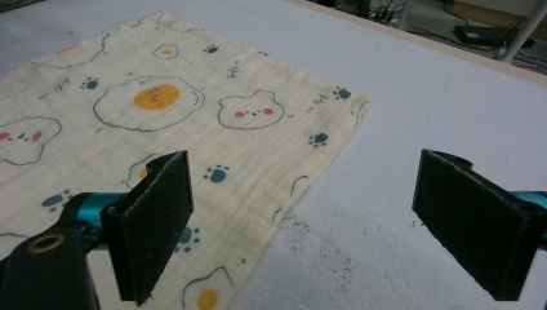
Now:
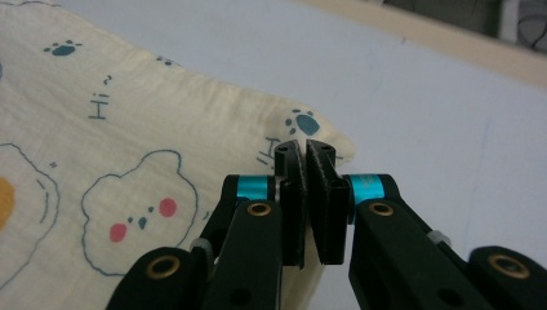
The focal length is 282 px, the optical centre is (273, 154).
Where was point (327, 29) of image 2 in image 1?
[349, 29]
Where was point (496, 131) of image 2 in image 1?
[453, 81]
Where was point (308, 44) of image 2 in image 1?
[338, 35]
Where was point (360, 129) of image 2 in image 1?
[369, 74]
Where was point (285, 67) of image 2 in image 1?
[323, 44]
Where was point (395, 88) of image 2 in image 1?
[391, 59]
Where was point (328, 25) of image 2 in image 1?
[350, 27]
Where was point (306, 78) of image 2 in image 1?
[336, 50]
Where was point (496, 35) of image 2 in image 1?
hidden
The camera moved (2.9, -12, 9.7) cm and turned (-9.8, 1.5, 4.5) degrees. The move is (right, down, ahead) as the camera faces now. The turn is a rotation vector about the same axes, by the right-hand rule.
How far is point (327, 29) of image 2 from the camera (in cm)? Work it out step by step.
Match in image 1: (349, 29)
Lens distortion: small
With the camera's turn undone = (349, 29) rotated by (9.8, -1.5, -4.5) degrees = (335, -39)
Shift in y = -39 - 29 = -68 px
Pixels from centre = -39 - 154 = -193 px
Depth = (focal length * move down - pixels from centre * move ahead) / shift = (282 * (-12) - (-193) * 9.7) / (-68) = (-3384 - (-1872.1)) / (-68) = -1511.9 / (-68) = 22.2 cm
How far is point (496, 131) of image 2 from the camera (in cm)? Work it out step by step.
Match in image 1: (453, 81)
Lens distortion: small
With the camera's turn undone = (453, 81) rotated by (9.8, -1.5, -4.5) degrees = (446, 14)
Shift in y = 14 - 131 = -117 px
Pixels from centre = 14 - 154 = -140 px
Depth = (focal length * move down - pixels from centre * move ahead) / shift = (282 * (-12) - (-140) * 9.7) / (-117) = (-3384 - (-1358)) / (-117) = -2026 / (-117) = 17.3 cm
